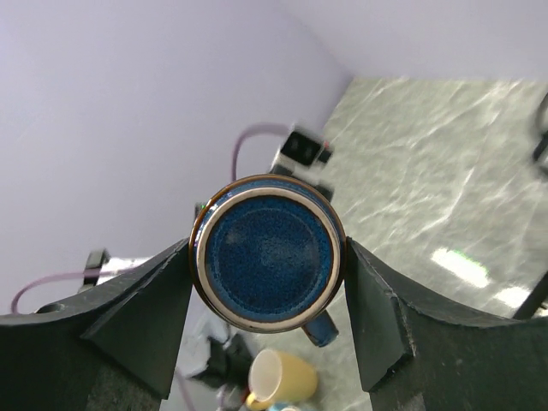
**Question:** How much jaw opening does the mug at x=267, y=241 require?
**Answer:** The estimated width of the mug at x=267, y=241 is 5.9 cm.

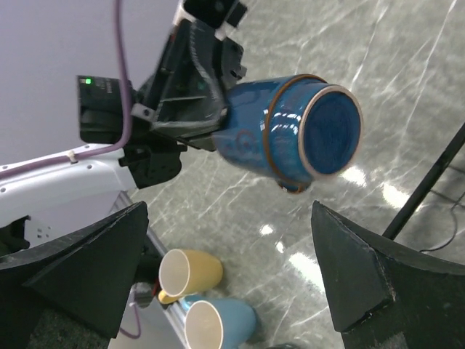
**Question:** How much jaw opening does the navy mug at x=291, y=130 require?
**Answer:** The estimated width of the navy mug at x=291, y=130 is 8.1 cm.

